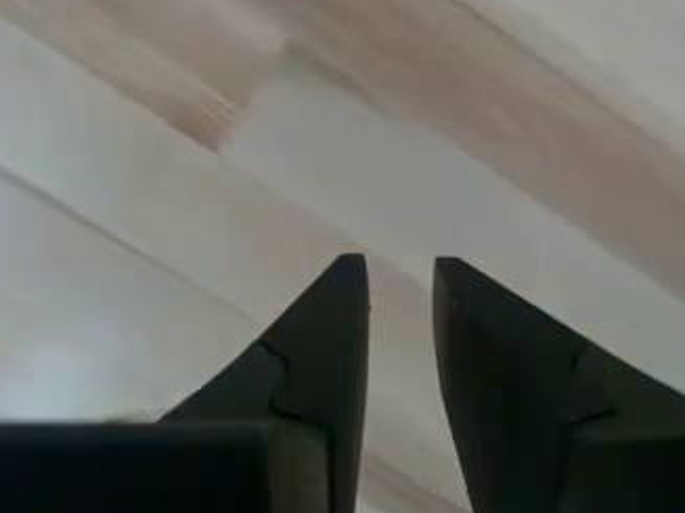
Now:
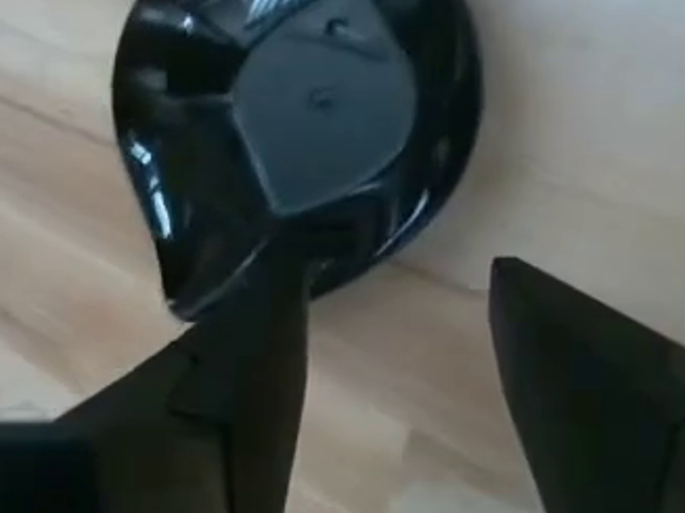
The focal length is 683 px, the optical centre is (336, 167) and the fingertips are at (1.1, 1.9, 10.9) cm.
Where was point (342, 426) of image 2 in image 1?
[223, 20]
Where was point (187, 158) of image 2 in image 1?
out of view
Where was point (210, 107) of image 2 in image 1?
out of view
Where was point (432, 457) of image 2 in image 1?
[301, 60]
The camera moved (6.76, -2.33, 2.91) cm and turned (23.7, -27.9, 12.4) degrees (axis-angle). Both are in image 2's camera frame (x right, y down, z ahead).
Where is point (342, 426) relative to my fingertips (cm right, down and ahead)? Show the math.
Match in image 1: (223, 20)
Lens distortion: small
With the camera's turn undone = (223, 20) rotated by (-23.7, 27.9, -12.4) degrees = (569, 301)
Disparity in x = 569 - 342 = 227 px
Pixels from centre = 569 - 336 = 233 px
Depth = (focal length * move right - pixels from centre * move ahead) / disparity = (683 * 6.76 - 233 * 2.91) / 227 = (4617.08 - 678.03) / 227 = 3939.05 / 227 = 17.4 cm
Right of the camera = (x - centre x) * depth / focal length = (342 - 336) * 17.4 / 683 = 0.2 cm
Down from the camera = (y - centre y) * depth / focal length = (426 - 167) * 17.4 / 683 = 6.6 cm
Offset = (right, down, depth) - fingertips = (0.2, 6.6, 17.4) - (1.1, 1.9, 10.9) = (-0.9, 4.7, 6.5) cm
Between the fingers? no
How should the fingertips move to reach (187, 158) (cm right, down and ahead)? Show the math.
Match in image 1: out of view, so can't triangulate
Depth ~ 15.9 cm
Right of the camera = (x - centre x) * depth / focal length = (187 - 336) * 15.9 / 683 = -3.5 cm
Down from the camera = (y - centre y) * depth / focal length = (158 - 167) * 15.9 / 683 = -0.2 cm
Offset = (right, down, depth) - fingertips = (-3.5, -0.2, 15.9) - (1.1, 1.9, 10.9) = (-4.6, -2.1, 5.0) cm
Between the fingers? no
